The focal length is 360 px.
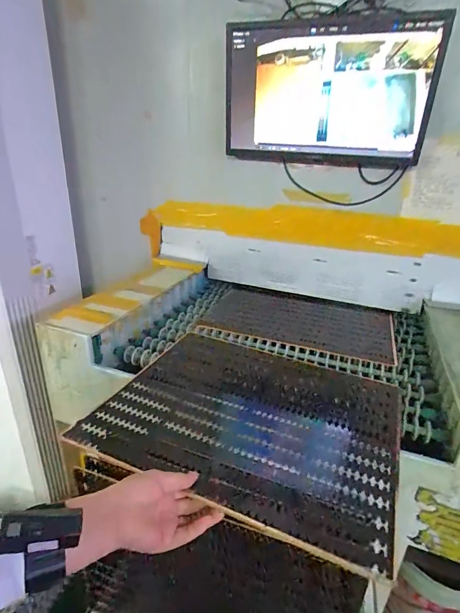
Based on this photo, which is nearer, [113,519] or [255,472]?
[113,519]

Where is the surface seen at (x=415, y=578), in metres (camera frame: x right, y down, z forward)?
(0.550, 0.810, 1.067)

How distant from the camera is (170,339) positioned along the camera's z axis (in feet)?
2.821

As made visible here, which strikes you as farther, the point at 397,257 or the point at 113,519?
the point at 397,257

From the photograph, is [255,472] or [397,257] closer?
[255,472]

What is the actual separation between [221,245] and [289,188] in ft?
0.896

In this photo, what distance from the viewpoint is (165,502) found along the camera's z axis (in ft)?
1.467

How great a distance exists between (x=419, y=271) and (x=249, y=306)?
485 mm

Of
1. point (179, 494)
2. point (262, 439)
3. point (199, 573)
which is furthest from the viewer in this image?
point (199, 573)

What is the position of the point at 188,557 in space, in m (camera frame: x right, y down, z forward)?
(-0.086, 0.522, 0.746)

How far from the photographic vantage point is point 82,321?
2.521 feet

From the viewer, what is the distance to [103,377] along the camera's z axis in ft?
2.491

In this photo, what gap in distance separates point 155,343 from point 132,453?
33.6cm

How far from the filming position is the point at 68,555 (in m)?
0.358

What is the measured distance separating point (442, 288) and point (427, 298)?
0.046 meters

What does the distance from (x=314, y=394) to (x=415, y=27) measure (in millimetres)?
771

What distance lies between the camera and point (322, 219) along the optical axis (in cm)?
102.5

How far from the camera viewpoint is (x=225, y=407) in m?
0.644

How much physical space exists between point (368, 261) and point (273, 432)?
63.7 cm

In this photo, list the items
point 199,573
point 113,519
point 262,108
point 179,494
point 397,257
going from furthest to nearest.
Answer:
point 397,257 > point 262,108 > point 199,573 > point 179,494 > point 113,519

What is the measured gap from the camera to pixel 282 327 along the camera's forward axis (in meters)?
0.998

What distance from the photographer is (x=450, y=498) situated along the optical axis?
0.567 metres

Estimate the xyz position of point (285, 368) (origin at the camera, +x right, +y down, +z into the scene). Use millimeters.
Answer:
(119, 133, 767)
